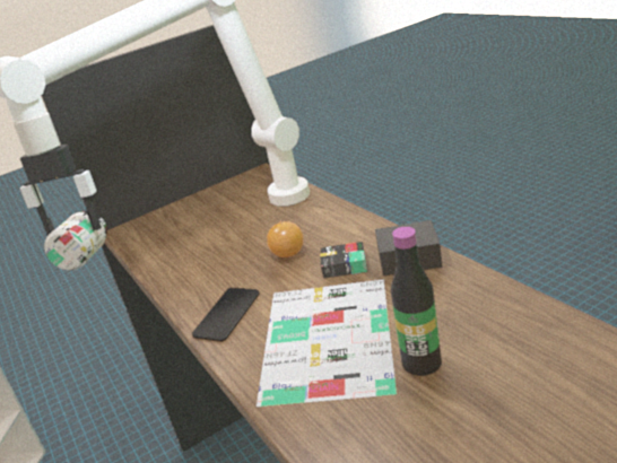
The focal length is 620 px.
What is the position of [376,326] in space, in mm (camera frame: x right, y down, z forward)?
(114, 160, 1055)

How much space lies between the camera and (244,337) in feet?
3.595

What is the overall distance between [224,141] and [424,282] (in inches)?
38.19

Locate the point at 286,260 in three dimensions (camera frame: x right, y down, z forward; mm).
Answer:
(-46, 60, 1299)

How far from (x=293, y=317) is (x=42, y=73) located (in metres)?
0.629

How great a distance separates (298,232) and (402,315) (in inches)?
17.21

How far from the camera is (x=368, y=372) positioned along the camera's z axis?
96.4cm

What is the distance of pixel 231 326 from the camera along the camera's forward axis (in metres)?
1.115

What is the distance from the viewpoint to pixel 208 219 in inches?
60.64

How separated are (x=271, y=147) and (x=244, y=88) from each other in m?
0.157

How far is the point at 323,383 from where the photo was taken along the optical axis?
959 millimetres

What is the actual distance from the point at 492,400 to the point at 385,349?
0.186 meters

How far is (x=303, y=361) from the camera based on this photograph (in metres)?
1.011

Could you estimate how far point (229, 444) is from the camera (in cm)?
197.1

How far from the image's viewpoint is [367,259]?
124.5 cm

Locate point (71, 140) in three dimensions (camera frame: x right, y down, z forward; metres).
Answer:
(-0.578, -0.222, 1.474)

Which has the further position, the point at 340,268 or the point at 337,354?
the point at 340,268

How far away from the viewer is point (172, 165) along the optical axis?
163.9 cm

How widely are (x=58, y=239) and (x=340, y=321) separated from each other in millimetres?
551
